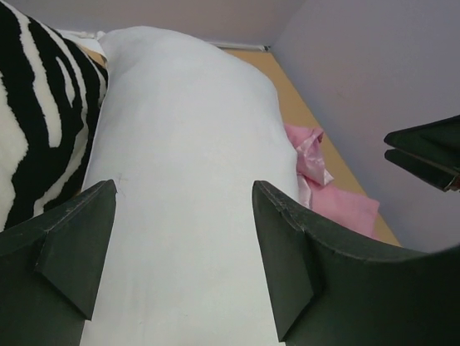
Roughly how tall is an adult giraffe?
about 5 metres
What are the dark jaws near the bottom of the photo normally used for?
gripping objects
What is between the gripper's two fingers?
a white, pillow-like object
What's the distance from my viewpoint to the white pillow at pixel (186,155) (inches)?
13 inches
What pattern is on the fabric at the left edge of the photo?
black and white zebra-like stripes
